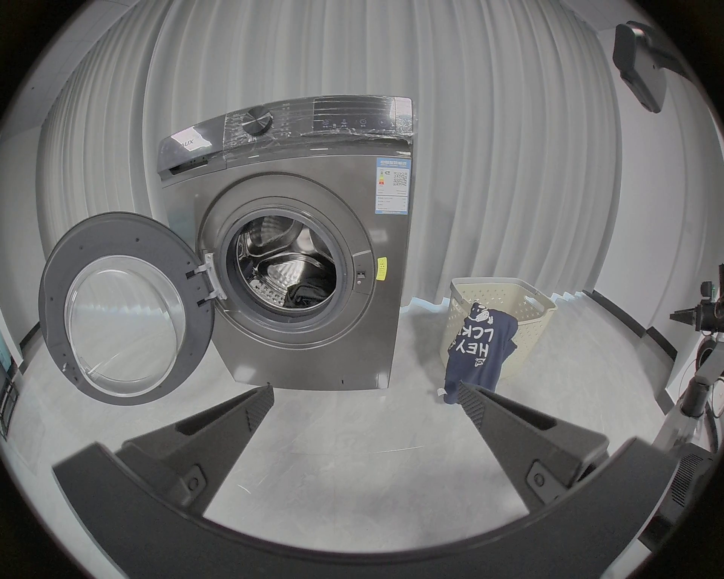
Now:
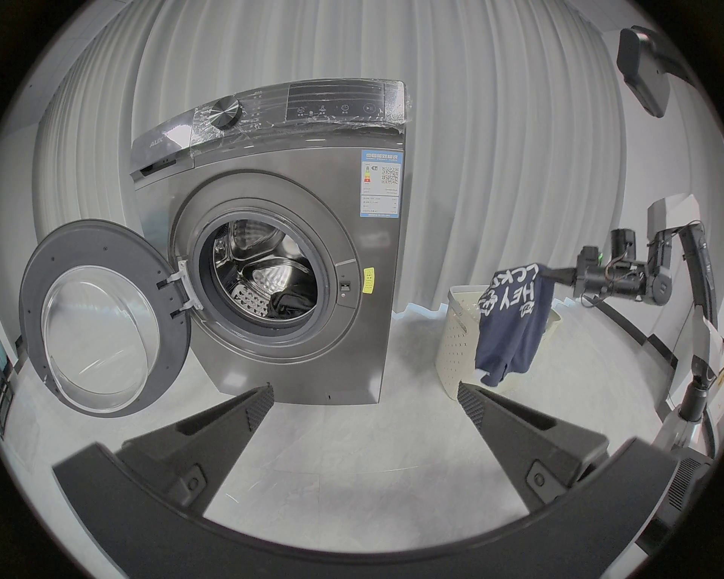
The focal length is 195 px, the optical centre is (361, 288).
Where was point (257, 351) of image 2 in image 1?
[276, 338]
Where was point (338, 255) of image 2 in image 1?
[355, 246]
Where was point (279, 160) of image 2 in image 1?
[306, 164]
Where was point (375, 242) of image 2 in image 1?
[387, 237]
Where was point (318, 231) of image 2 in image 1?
[338, 226]
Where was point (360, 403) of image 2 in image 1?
[371, 388]
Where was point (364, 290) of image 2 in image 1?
[378, 277]
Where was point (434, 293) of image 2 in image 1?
[437, 288]
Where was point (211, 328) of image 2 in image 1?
[233, 317]
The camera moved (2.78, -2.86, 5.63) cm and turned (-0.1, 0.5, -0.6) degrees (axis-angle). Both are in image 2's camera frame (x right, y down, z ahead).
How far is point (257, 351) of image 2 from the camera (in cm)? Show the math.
Match in image 1: (276, 338)
Lens distortion: too large to triangulate
Depth by eye ≈ 47.1 cm
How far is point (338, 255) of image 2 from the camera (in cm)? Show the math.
Match in image 1: (355, 246)
Lens distortion: small
Without the rotation = (355, 246) rotated by (0.1, -0.5, 0.6) degrees = (354, 246)
Shift in x = 354 - 338 = 16 px
Pixels from centre = 354 - 361 = -7 px
Depth = (focal length × move right - pixels from centre × move ahead) / shift = (195 × 2.78 - (-7) × 5.63) / 16 = (542.1 - (-39.41)) / 16 = 581.51 / 16 = 36.3 cm
